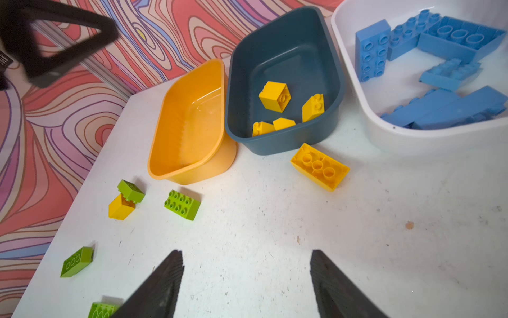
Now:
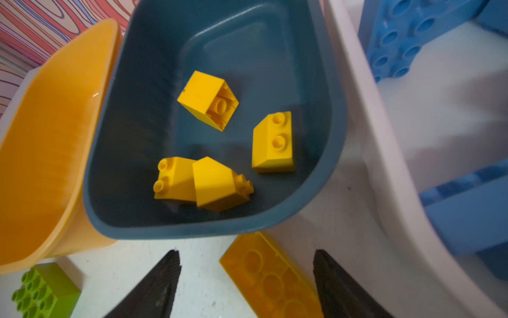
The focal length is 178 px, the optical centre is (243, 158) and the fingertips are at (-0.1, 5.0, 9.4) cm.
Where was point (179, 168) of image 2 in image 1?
[264, 126]
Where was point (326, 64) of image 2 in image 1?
[338, 69]
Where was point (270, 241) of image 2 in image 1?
[316, 149]
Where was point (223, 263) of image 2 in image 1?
[292, 161]
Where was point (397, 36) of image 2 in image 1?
[371, 57]
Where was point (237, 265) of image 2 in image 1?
[300, 161]
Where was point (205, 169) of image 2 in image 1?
[280, 122]
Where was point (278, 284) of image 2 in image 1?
[320, 164]
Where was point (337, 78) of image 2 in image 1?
[342, 73]
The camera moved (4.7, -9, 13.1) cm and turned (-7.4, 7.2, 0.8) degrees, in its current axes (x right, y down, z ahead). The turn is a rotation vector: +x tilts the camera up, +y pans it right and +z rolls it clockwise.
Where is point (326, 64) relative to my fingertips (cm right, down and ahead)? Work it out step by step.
In image 1: (338, 69)
Lens distortion: small, but non-square pixels can throw off triangulation
Depth ≈ 8.1 cm
Right of the camera ≈ 3.8 cm
Down from the camera ≈ -4.0 cm
Offset = (right, down, depth) - fingertips = (3.8, -4.0, 8.1) - (-0.1, 5.0, 9.4) = (3.9, -9.0, -1.3) cm
Between the fingers? no
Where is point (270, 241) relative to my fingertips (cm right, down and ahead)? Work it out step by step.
In image 1: (316, 149)
Lens distortion: small
With the camera's turn undone = (316, 149) rotated by (7.4, -7.2, -0.8) degrees = (292, 126)
Parallax in y = 126 - 241 = -115 px
Pixels from centre = 126 - 158 = -32 px
Depth = (focal length · move down - pixels from centre · move ahead) / parallax = (178 · (-9) - (-32) · 13.1) / (-115) = (-1602 - (-419.2)) / (-115) = -1182.8 / (-115) = 10.3 cm
Right of the camera ≈ 1.6 cm
Down from the camera ≈ 4.5 cm
Offset = (right, down, depth) - fingertips = (1.6, 4.5, 10.3) - (-0.1, 5.0, 9.4) = (1.7, -0.5, 0.9) cm
Between the fingers? maybe
